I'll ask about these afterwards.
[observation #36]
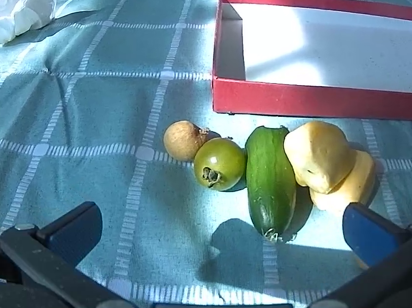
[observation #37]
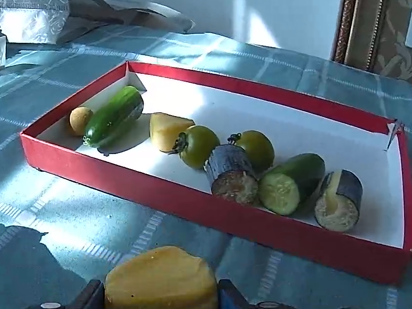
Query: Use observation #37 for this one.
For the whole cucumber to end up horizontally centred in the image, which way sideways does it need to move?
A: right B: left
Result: A
